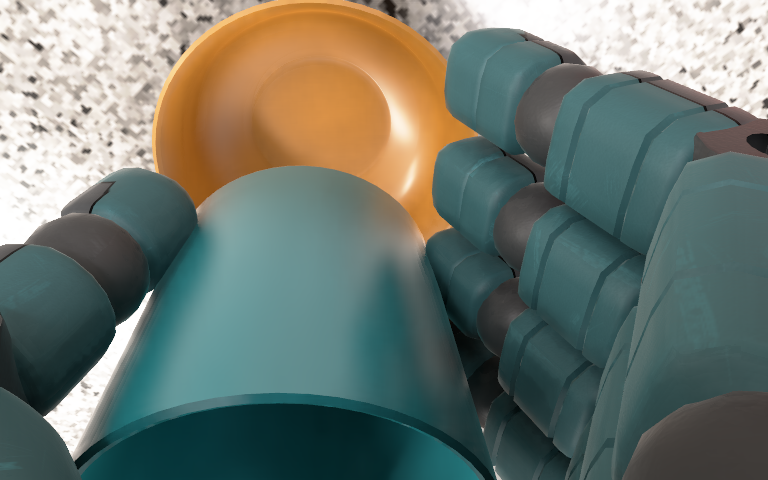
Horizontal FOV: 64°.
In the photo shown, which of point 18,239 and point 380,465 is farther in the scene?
point 18,239

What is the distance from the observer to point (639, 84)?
113 mm

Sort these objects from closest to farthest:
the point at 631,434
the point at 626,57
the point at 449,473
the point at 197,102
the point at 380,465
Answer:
the point at 631,434, the point at 449,473, the point at 380,465, the point at 197,102, the point at 626,57

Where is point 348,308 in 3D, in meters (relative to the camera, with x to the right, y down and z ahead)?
(-0.007, 0.014, 0.123)

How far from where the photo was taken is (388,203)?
176 millimetres

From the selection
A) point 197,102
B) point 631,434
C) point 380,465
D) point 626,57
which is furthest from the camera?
point 626,57

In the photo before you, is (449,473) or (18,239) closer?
(449,473)

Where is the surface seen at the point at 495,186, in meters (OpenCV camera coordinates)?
(0.026, -0.013, 0.145)

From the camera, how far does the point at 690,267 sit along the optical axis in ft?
0.222

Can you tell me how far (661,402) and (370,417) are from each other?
0.468 ft

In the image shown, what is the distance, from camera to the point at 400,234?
0.165 m

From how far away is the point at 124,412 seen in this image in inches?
4.18

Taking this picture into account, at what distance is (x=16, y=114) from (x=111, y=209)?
152 mm

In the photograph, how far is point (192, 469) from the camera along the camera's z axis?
17.0 cm

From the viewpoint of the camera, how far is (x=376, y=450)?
18.4 cm

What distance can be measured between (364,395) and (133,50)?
0.658 ft

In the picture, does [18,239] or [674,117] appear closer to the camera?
[674,117]

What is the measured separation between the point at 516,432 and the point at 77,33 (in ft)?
0.718

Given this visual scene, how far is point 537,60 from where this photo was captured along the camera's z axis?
129 millimetres

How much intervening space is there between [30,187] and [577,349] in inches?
9.90

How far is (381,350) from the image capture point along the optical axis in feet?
0.381

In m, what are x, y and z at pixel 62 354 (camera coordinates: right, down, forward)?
(-0.063, 0.022, 0.120)

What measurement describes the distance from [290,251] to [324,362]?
0.117 ft
